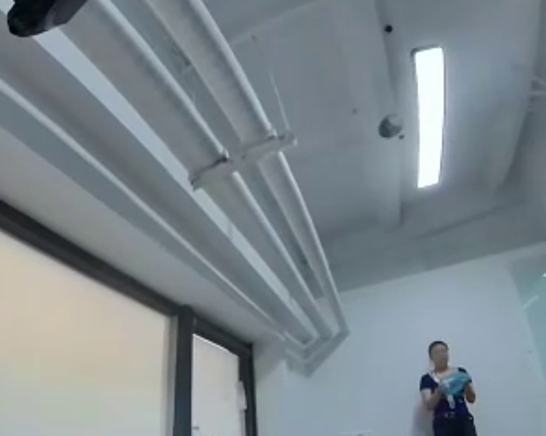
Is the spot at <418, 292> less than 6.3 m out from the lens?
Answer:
Yes
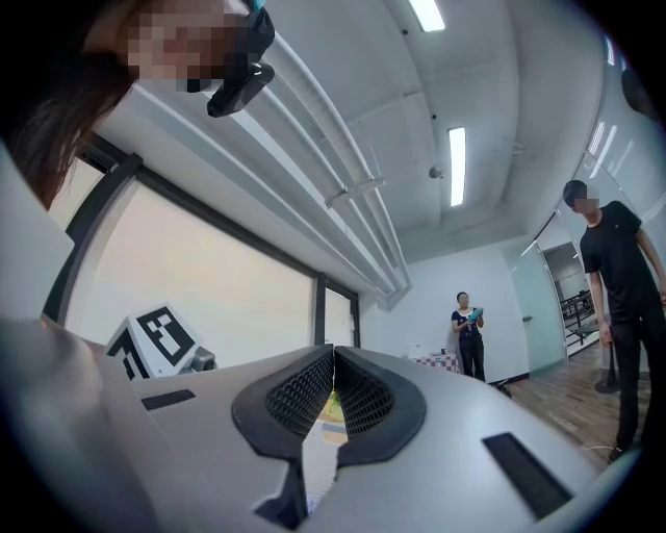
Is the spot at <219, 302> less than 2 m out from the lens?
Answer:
Yes
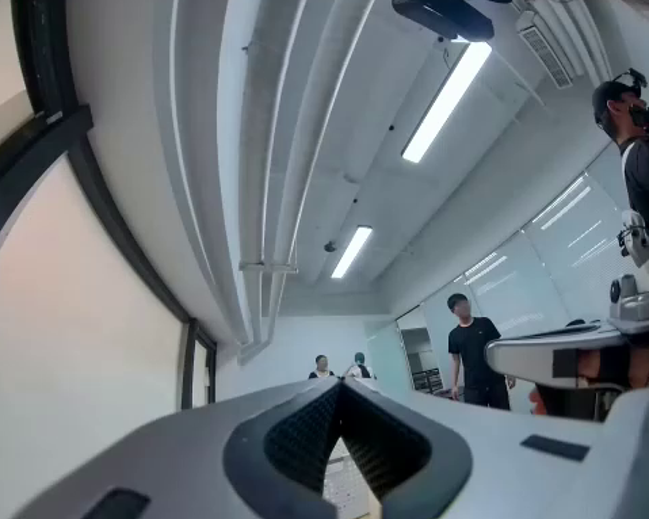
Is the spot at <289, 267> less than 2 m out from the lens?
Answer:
Yes
